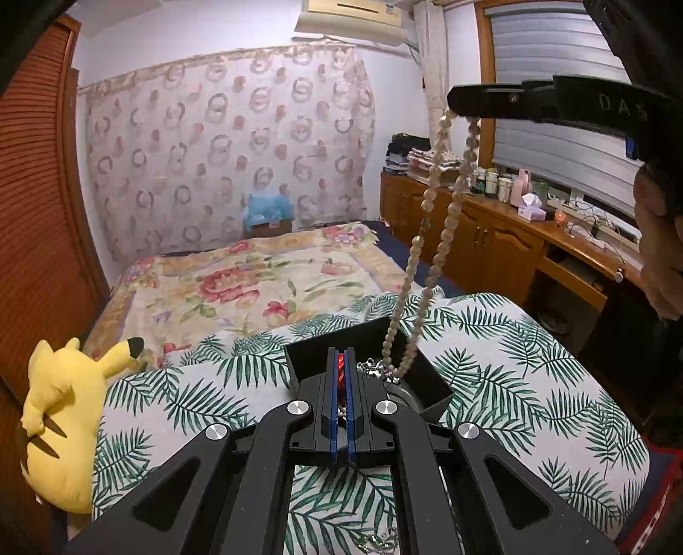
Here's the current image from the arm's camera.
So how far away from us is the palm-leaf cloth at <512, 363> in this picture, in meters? 0.303 metres
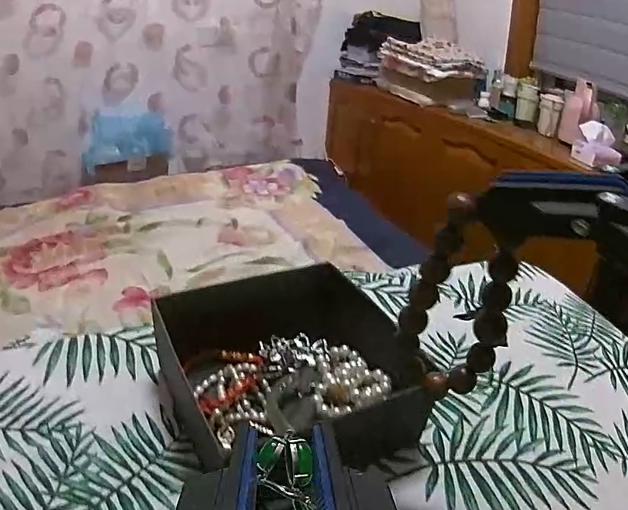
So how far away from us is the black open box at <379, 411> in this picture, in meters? 0.225 metres
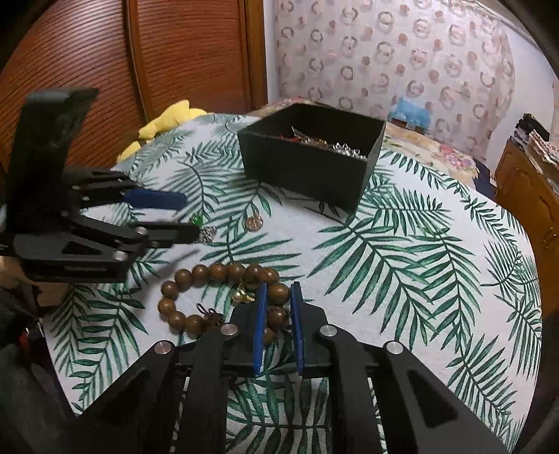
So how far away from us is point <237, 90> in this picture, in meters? 1.100 metres
